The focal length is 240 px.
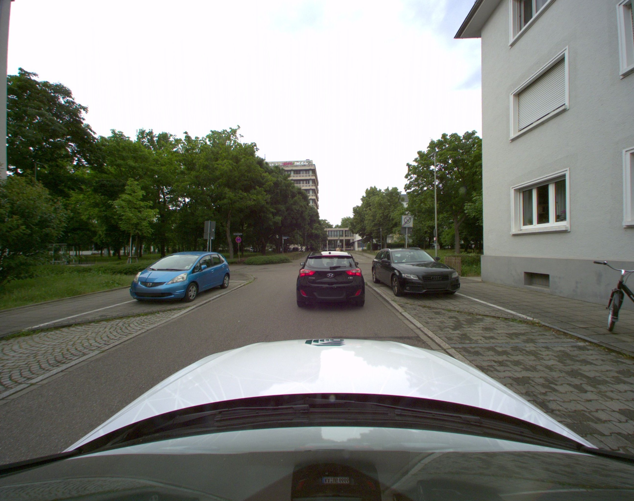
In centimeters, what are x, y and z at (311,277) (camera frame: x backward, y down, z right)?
(-581, 68, -23)

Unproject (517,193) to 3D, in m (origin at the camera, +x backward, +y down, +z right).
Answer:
(-7.87, -1.83, 6.50)

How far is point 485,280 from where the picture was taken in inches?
362

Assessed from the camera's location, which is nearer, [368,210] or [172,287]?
[172,287]

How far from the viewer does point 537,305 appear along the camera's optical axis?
18.1 ft

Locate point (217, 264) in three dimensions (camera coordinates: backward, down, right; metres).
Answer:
(-9.70, 0.62, -4.25)

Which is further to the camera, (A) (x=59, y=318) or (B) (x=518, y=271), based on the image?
(B) (x=518, y=271)

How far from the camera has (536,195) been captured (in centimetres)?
888

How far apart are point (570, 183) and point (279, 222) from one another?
2526cm

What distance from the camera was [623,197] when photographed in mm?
4994

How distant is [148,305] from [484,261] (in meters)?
11.6

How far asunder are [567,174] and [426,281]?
4444mm

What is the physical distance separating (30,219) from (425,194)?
2677cm

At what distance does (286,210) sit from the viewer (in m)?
33.4

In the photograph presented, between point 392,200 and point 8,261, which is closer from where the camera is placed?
point 8,261

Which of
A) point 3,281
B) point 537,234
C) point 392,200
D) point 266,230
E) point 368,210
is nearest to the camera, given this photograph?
point 3,281

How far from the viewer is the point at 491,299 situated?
6.17 metres

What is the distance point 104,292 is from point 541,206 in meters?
15.3

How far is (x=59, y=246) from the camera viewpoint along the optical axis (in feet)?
30.0

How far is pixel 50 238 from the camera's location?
7.98m

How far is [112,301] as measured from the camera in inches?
286

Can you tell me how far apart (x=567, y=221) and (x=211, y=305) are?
983 cm

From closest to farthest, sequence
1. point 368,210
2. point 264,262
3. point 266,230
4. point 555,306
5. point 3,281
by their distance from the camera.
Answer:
1. point 3,281
2. point 555,306
3. point 264,262
4. point 266,230
5. point 368,210
